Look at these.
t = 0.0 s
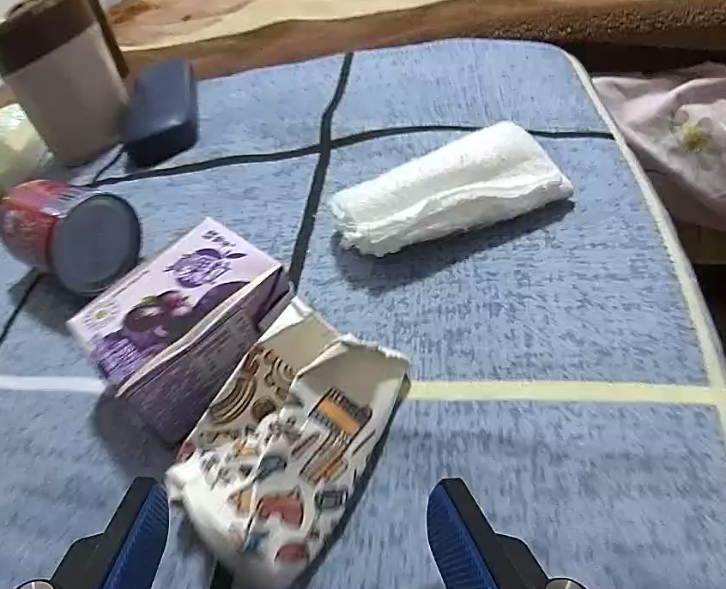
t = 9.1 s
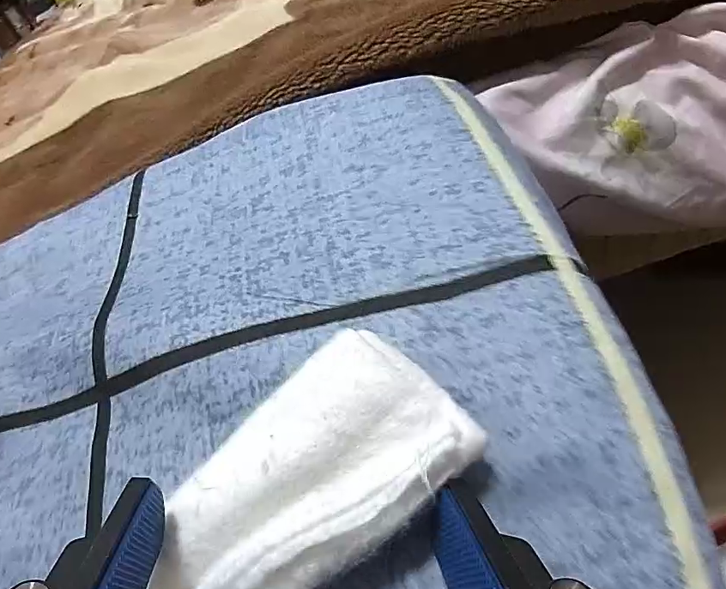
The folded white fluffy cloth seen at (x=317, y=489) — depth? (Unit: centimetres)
From the lens, the folded white fluffy cloth seen at (x=317, y=489) is about 11.3 cm away.
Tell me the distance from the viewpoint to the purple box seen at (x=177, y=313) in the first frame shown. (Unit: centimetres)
The estimated depth of the purple box seen at (x=177, y=313) in the first frame shown from the camera is 16.7 cm.
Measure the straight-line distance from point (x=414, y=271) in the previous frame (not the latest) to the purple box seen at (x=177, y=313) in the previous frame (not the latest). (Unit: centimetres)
Going straight from point (x=414, y=271) in the previous frame (not the latest) to the purple box seen at (x=177, y=313) in the previous frame (not the latest) covers 9.2 cm.
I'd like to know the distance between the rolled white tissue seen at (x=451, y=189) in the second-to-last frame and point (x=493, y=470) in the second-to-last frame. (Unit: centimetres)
A string stretched from the rolled white tissue seen at (x=451, y=189) in the second-to-last frame to point (x=493, y=470) in the second-to-last frame would measure 11.4 cm.
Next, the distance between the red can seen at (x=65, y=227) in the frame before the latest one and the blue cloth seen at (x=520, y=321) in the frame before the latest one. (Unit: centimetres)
A string stretched from the red can seen at (x=65, y=227) in the frame before the latest one to the blue cloth seen at (x=520, y=321) in the frame before the latest one would measure 19.4 cm.
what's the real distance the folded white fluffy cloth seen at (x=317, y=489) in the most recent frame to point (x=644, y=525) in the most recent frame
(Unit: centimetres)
Straight-line distance, the folded white fluffy cloth seen at (x=317, y=489) in the most recent frame to point (x=644, y=525) in the most recent frame: 7.9 cm.
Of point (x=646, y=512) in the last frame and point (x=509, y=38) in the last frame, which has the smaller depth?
Of point (x=646, y=512) in the last frame and point (x=509, y=38) in the last frame, the camera is closer to point (x=646, y=512) in the last frame.
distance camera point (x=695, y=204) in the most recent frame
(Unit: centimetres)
By my estimate, point (x=695, y=204) in the most recent frame is 33.3 cm from the camera.
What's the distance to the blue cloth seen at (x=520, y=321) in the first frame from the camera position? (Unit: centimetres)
The scene depth at the blue cloth seen at (x=520, y=321) in the first frame is 18.1 cm.
